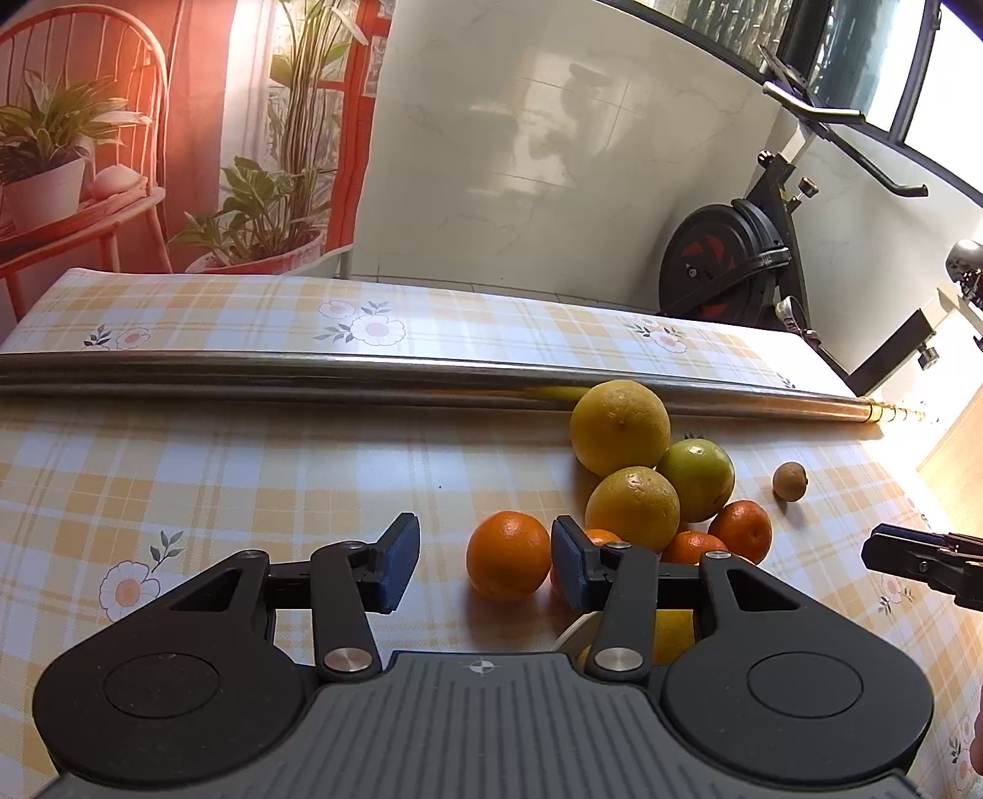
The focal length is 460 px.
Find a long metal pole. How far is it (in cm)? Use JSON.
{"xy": [176, 375], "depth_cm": 20.9}
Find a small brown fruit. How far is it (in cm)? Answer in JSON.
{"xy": [790, 481], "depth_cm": 26.8}
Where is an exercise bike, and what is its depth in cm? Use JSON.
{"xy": [732, 262], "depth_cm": 108.4}
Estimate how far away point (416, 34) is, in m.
0.856
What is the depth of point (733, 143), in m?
1.176
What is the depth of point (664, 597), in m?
0.091
